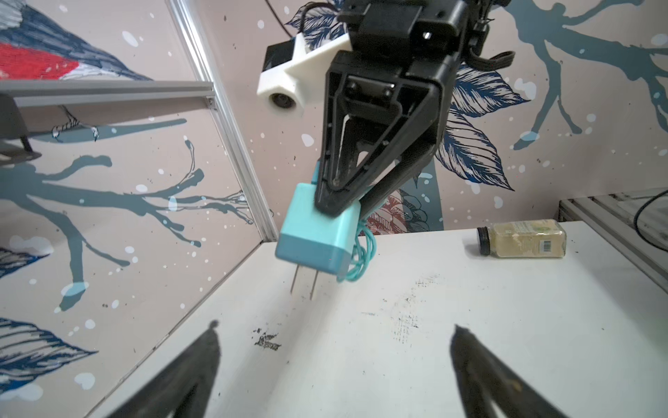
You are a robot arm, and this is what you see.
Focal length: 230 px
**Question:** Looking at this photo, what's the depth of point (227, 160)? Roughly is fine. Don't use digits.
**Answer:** six hundred sixty-two millimetres

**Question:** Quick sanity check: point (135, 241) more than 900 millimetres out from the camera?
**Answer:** no

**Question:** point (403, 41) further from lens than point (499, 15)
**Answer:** no

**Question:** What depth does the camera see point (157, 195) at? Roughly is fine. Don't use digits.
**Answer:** four hundred ninety-five millimetres

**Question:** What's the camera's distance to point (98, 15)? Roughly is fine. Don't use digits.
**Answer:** four hundred thirty-four millimetres

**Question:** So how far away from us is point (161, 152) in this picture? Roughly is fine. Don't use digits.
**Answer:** five hundred ten millimetres

